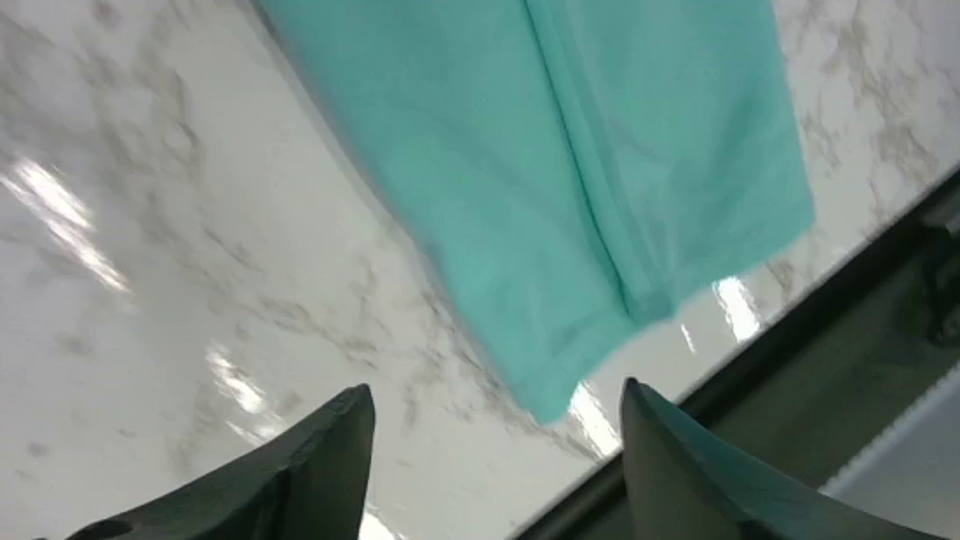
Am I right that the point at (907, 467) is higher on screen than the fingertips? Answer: no
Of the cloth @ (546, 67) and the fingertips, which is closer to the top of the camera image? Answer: the cloth @ (546, 67)
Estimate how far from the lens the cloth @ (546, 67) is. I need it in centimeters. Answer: 27.5
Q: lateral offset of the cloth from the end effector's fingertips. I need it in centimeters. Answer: right: 2.1
